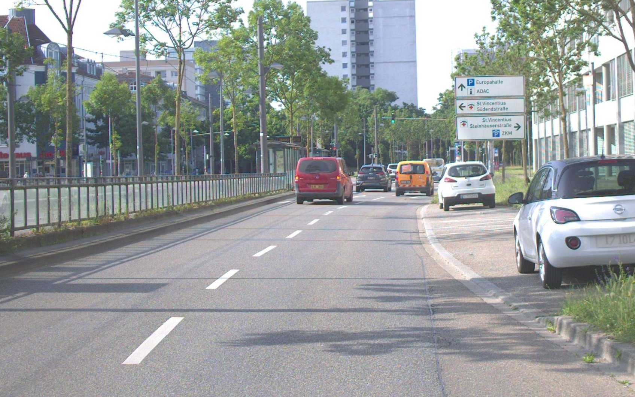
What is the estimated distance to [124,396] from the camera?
27.9 ft

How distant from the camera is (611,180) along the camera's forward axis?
561 inches

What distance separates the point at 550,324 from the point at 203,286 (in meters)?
5.58

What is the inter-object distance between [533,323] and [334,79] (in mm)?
64648

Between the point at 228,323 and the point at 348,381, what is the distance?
3.45 m

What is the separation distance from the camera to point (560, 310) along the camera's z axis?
12705mm

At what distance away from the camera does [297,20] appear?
2460 inches

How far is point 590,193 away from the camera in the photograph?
46.8 ft

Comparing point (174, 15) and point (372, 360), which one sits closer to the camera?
point (372, 360)

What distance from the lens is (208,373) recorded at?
30.9 ft

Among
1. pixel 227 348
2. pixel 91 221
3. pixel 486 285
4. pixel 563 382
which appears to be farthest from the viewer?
pixel 91 221

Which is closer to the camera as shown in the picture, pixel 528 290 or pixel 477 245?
pixel 528 290

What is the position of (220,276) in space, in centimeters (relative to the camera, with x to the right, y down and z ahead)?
(-129, 103, 1713)

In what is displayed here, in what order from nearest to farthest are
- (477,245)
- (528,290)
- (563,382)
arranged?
1. (563,382)
2. (528,290)
3. (477,245)

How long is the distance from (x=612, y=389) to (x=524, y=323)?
3.45 metres

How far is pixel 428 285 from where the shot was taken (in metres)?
15.9

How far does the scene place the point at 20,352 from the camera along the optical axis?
34.1ft

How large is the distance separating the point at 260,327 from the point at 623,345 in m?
3.70

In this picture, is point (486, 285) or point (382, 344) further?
point (486, 285)

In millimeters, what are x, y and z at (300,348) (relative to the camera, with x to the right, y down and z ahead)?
(-143, 1234, 10642)

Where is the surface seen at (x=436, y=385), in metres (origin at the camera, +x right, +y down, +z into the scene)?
(0.82, 1.28, 8.83)

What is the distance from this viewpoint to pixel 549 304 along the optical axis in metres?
13.2

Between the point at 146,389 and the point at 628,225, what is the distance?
7157mm
